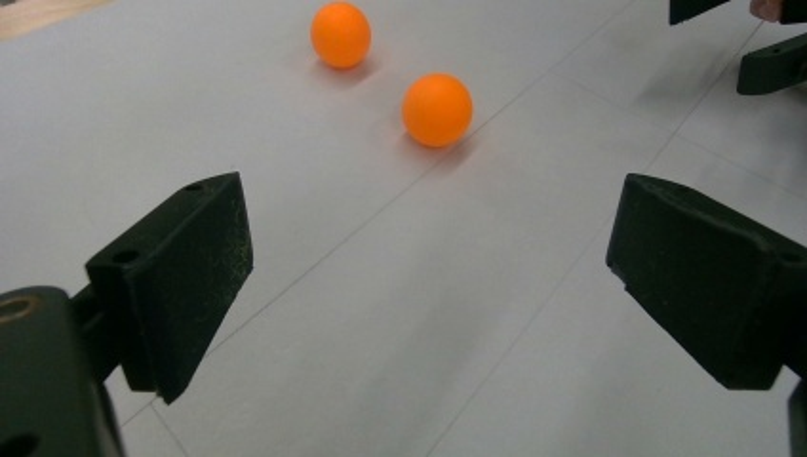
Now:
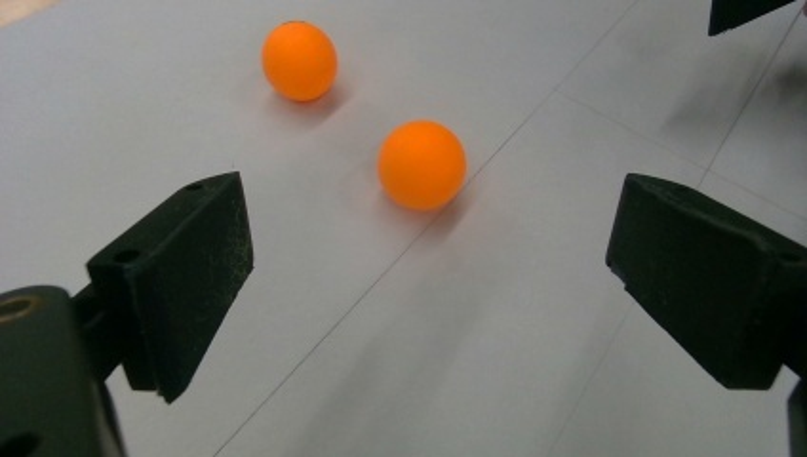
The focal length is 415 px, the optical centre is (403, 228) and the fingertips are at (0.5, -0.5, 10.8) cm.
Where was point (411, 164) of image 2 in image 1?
[429, 103]
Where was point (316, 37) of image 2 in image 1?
[356, 15]
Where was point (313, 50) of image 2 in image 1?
[352, 25]
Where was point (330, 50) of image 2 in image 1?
[366, 26]
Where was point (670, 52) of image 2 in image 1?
[648, 46]
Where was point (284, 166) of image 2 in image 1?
[324, 115]
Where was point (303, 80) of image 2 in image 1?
[343, 50]
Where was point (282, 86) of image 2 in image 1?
[325, 55]
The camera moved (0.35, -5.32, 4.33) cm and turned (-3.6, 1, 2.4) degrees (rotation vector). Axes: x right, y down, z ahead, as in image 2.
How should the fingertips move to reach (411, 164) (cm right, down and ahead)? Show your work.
Same point in image 1: (429, 103)
Lens distortion: small
Without the rotation = (429, 103) rotated by (3.6, -1, -2.4) degrees = (416, 73)
Shift in y = 73 − 164 = -91 px
Pixels from centre = 73 − 228 = -155 px
Depth = (focal length × move down − pixels from centre × move ahead) / shift = (415 × (-5.32) − (-155) × 4.33) / (-91) = (-2207.8 − (-671.15)) / (-91) = -1536.65 / (-91) = 16.9 cm
Right of the camera = (x − centre x) × depth / focal length = (411 − 403) × 16.9 / 415 = 0.3 cm
Down from the camera = (y − centre y) × depth / focal length = (164 − 228) × 16.9 / 415 = -2.6 cm
From the fingertips = (right, down, depth) − fingertips = (0.3, -2.6, 16.9) − (0.5, -0.5, 10.8) = (-0.2, -2.1, 6.1) cm
Is that point where the fingertips would close? no
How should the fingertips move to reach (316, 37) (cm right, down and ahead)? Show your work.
Same point in image 1: (356, 15)
Lens distortion: small
Without the rotation = (356, 15) rotated by (3.6, -1, -2.4) degrees = (337, -17)
Shift in y = -17 − 37 = -54 px
Pixels from centre = -17 − 228 = -245 px
Depth = (focal length × move down − pixels from centre × move ahead) / shift = (415 × (-5.32) − (-245) × 4.33) / (-54) = (-2207.8 − (-1060.85)) / (-54) = -1146.95 / (-54) = 21.2 cm
Right of the camera = (x − centre x) × depth / focal length = (316 − 403) × 21.2 / 415 = -4.4 cm
Down from the camera = (y − centre y) × depth / focal length = (37 − 228) × 21.2 / 415 = -9.8 cm
From the fingertips = (right, down, depth) − fingertips = (-4.4, -9.8, 21.2) − (0.5, -0.5, 10.8) = (-4.9, -9.3, 10.4) cm
Is that point where the fingertips would close? no
